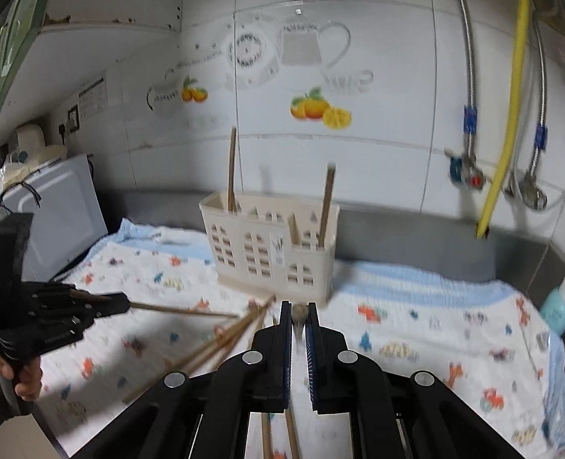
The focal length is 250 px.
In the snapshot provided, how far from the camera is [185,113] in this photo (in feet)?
1.446

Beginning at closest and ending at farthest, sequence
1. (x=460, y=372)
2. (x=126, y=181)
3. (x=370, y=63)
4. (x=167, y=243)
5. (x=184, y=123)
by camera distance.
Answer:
(x=460, y=372) < (x=370, y=63) < (x=184, y=123) < (x=167, y=243) < (x=126, y=181)

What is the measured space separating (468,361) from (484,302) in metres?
0.139

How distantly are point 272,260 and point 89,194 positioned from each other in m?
0.552

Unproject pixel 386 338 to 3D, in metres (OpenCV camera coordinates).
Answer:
(0.140, 0.146, 0.292)

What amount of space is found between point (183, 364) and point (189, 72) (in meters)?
0.500

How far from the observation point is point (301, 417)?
0.209 m

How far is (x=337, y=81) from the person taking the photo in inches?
13.18

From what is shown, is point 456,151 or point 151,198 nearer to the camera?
point 456,151

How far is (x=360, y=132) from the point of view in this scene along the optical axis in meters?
0.362

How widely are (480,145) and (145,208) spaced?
71.7 cm

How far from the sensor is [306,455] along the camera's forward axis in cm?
16.8

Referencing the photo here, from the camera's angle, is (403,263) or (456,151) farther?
(403,263)

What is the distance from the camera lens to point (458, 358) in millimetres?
239

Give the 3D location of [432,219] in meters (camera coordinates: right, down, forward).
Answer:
(0.248, -0.020, 0.360)

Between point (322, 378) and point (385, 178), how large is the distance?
37.6 cm

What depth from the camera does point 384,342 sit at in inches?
11.31

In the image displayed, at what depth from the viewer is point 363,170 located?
1.277ft

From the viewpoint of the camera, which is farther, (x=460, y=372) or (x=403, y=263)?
(x=403, y=263)

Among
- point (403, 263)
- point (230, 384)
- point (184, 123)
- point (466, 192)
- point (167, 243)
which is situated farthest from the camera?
point (167, 243)

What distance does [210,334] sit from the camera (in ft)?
1.044

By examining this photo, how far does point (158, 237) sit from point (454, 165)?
62.2 centimetres

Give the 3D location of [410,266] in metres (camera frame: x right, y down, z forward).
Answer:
(0.232, 0.064, 0.406)
